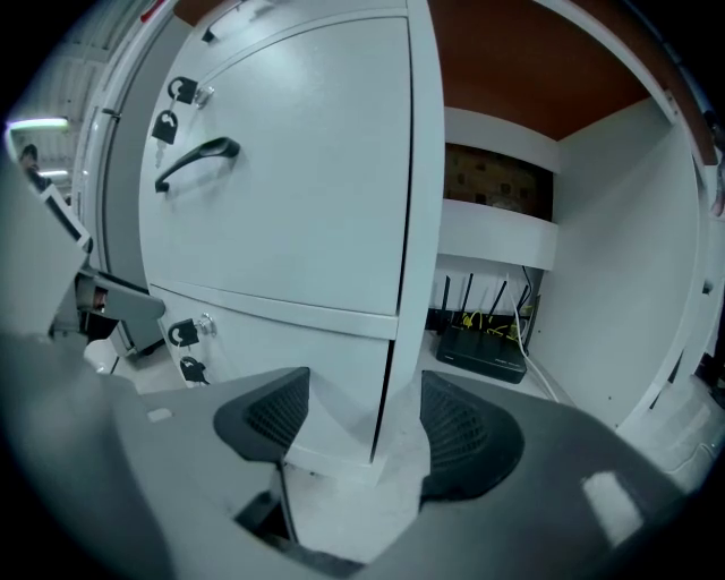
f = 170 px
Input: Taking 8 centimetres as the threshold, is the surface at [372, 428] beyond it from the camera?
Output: Yes
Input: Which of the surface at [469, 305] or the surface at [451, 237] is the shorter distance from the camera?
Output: The surface at [451, 237]
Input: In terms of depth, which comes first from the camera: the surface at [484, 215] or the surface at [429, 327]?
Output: The surface at [484, 215]
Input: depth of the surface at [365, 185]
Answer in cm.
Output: 6.6 centimetres
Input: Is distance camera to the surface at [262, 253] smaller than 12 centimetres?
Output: Yes
